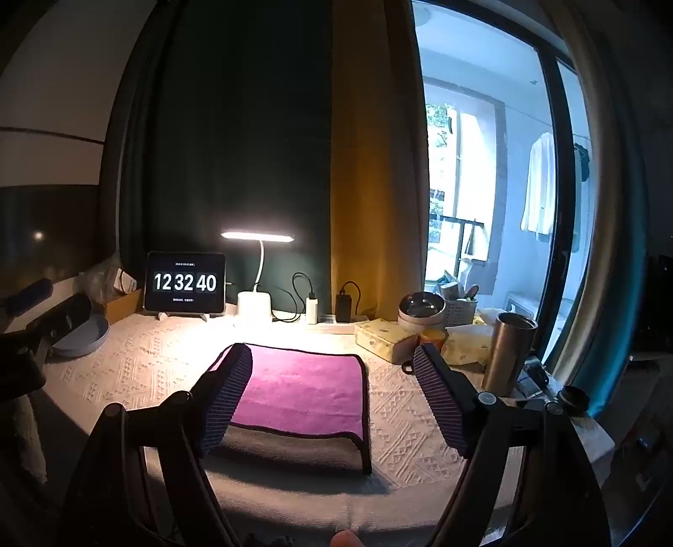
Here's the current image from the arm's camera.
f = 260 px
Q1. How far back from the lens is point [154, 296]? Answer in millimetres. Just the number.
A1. 607

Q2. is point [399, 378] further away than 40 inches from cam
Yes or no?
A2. No.

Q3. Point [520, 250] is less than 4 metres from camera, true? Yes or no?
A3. Yes.

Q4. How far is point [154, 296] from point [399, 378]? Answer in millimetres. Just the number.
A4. 669

